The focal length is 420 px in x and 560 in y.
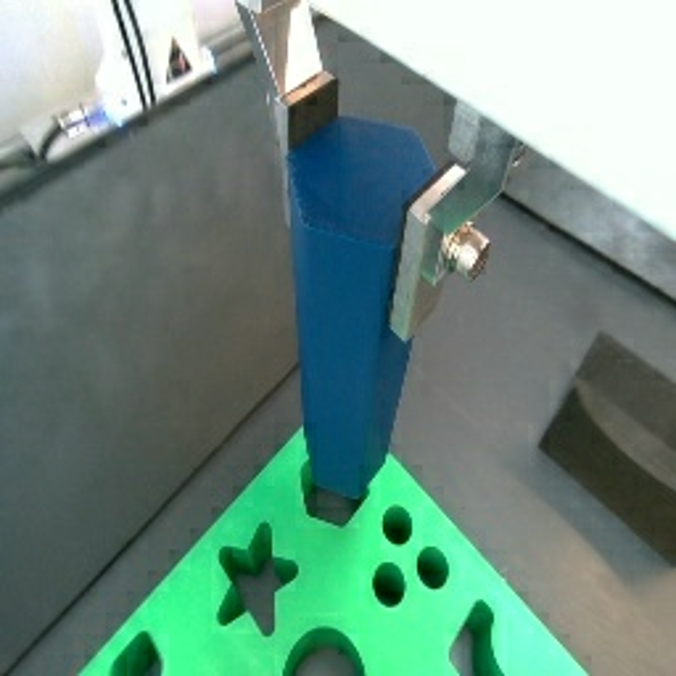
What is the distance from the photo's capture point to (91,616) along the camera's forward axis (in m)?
0.315

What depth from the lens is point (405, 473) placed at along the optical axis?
12.41 inches

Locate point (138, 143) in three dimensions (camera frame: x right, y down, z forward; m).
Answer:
(-0.157, -0.122, 0.337)

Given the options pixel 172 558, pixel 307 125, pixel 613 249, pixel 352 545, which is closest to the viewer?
pixel 307 125

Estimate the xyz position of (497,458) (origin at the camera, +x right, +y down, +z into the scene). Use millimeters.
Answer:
(153, 80, 375)

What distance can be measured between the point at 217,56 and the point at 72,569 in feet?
2.519

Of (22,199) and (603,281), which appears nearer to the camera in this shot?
(22,199)

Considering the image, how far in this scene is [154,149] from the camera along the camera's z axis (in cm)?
34.3

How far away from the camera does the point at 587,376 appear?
40.4 centimetres

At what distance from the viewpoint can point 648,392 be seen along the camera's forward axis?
378 millimetres

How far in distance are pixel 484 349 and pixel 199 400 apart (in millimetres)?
288

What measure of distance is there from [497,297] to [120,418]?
394 mm

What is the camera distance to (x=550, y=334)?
443 mm

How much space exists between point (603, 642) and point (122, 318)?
0.413 m

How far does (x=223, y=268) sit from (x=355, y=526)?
0.205 meters

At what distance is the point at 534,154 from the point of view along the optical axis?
525 millimetres

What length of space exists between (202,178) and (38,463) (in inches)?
8.38

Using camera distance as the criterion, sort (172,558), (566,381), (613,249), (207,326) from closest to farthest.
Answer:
(172,558) < (207,326) < (566,381) < (613,249)

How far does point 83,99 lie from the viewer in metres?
0.698

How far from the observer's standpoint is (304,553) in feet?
0.947

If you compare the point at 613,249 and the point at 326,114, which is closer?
the point at 326,114

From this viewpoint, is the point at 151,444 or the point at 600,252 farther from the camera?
the point at 600,252

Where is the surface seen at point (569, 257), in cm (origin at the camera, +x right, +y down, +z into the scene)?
(29.1, -7.6, 49.9)
